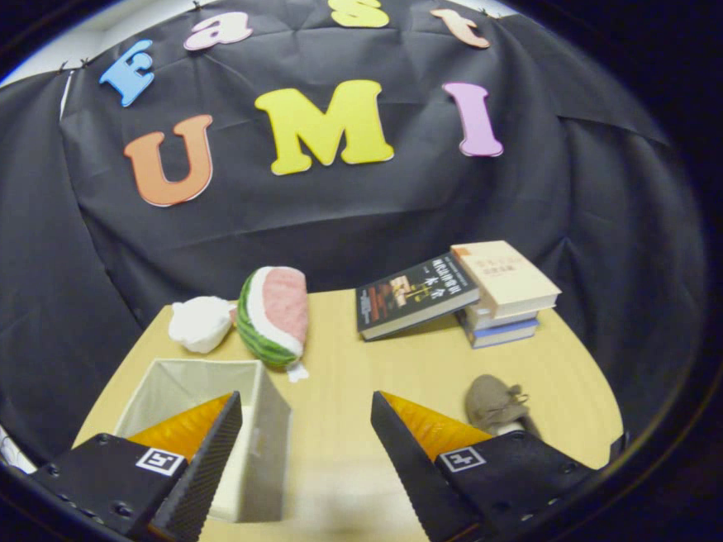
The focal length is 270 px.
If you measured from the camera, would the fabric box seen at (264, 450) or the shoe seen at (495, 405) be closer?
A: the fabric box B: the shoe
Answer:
A
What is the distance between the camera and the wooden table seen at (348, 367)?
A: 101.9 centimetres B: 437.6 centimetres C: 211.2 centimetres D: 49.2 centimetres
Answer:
D
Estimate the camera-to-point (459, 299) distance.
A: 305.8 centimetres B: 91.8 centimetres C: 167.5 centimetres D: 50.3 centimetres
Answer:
D
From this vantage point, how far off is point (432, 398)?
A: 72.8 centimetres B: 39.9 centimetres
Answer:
B
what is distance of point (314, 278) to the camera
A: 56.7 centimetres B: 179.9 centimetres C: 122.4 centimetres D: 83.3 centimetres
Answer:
D
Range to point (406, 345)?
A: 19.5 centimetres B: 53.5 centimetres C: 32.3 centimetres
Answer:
B
